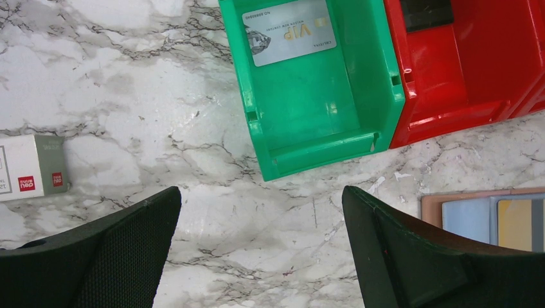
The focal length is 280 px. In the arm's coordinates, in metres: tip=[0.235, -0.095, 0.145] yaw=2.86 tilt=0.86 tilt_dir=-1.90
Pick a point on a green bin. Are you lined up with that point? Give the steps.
Green bin: pixel (322, 109)
Where the gripper would land if lowered straight down: (260, 173)
Offset right in the image ≈ 0.064 m
Offset up in the image ≈ 0.066 m
Image right, in the arm's axes = (cos(yaw), sin(yaw)) = (cos(2.86), sin(2.86)) = (-0.961, 0.278)
Image up, in the arm's axes = (-sin(yaw), cos(yaw)) = (-0.278, -0.961)
Move = offset right × image right + offset up × image up = 0.064 × (-0.961, 0.278) + 0.066 × (-0.278, -0.961) = (-0.080, -0.046) m
New position = tip + move = (0.235, -0.095) + (-0.080, -0.046) = (0.155, -0.141) m
Length of the move = √((-0.080)² + (-0.046)²) = 0.092 m
Lined up (within 0.02 m)? 0.092 ≥ 0.02, so no
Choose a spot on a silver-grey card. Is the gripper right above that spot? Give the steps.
Silver-grey card: pixel (289, 31)
Where the gripper would land if lowered straight down: (260, 173)
Offset right in the image ≈ 0.031 m
Offset up in the image ≈ 0.145 m
Image right, in the arm's axes = (cos(yaw), sin(yaw)) = (cos(2.86), sin(2.86)) = (-0.961, 0.278)
Image up, in the arm's axes = (-sin(yaw), cos(yaw)) = (-0.278, -0.961)
Move = offset right × image right + offset up × image up = 0.031 × (-0.961, 0.278) + 0.145 × (-0.278, -0.961) = (-0.070, -0.131) m
New position = tip + move = (0.235, -0.095) + (-0.070, -0.131) = (0.165, -0.226) m
Length of the move = √((-0.070)² + (-0.131)²) = 0.149 m
Lined up (within 0.02 m)? 0.149 ≥ 0.02, so no
